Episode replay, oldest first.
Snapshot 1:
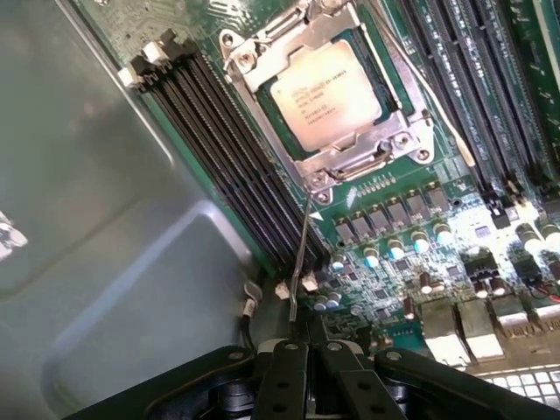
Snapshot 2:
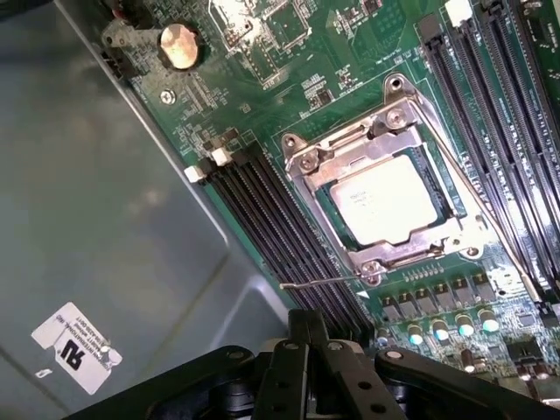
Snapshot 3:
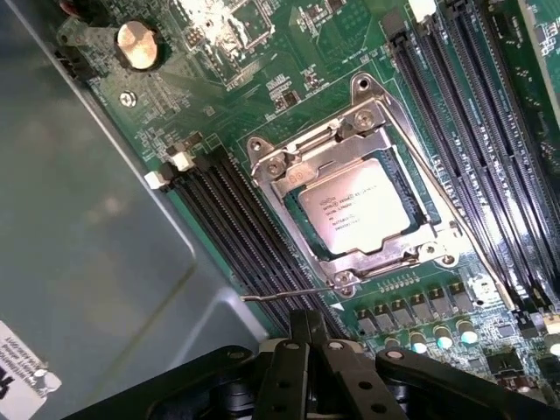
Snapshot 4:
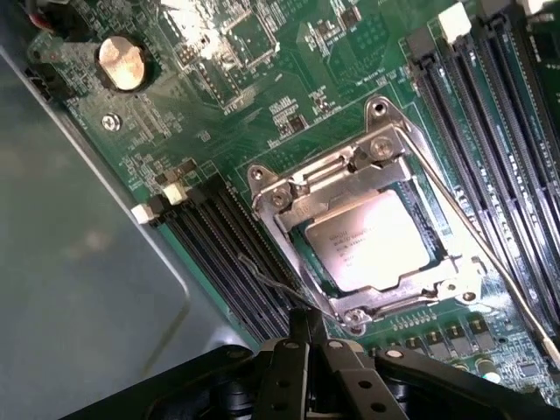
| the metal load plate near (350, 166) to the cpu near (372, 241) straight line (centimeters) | 3.3 |
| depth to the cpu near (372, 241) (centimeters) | 14.6 |
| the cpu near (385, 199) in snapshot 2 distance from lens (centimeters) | 17.0 |
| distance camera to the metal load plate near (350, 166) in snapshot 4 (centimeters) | 13.8 |
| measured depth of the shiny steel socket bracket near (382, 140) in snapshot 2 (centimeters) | 15.7 |
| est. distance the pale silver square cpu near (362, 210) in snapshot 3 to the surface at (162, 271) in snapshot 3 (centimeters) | 10.5 |
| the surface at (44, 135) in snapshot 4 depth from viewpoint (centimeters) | 14.4 |
